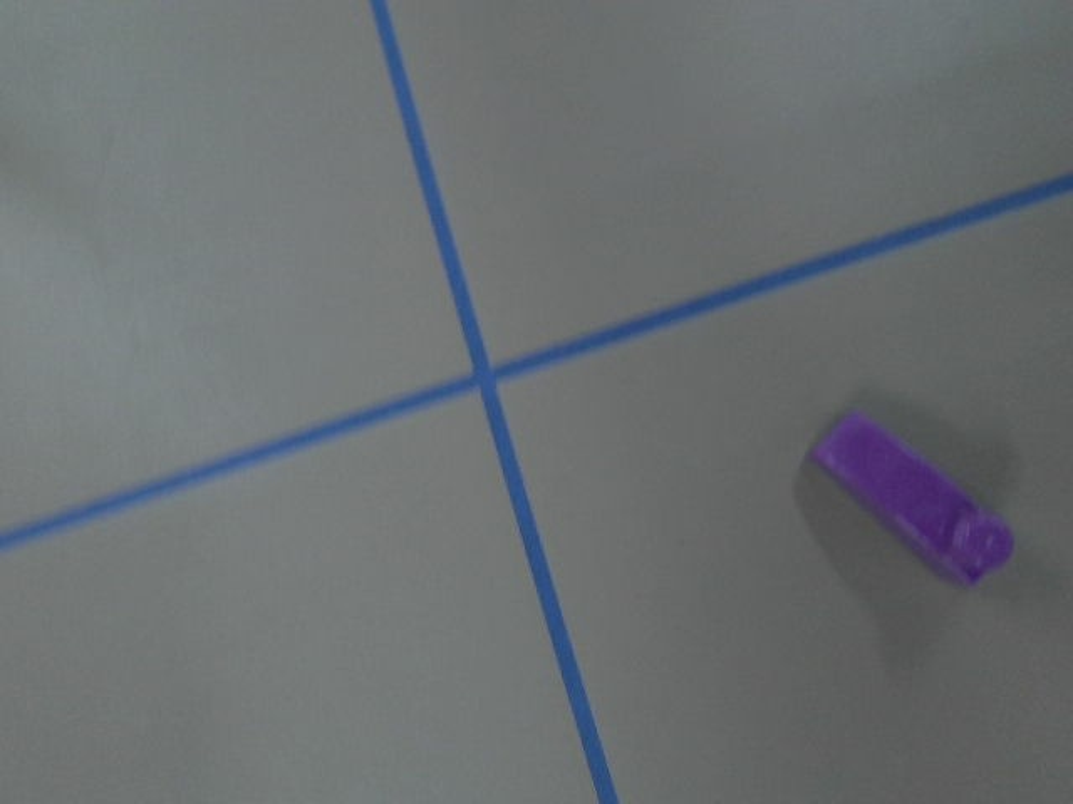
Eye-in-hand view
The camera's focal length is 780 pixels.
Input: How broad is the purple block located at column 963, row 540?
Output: Somewhere near 3.6 centimetres.
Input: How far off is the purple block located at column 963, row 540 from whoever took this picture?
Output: Maybe 36.4 centimetres.
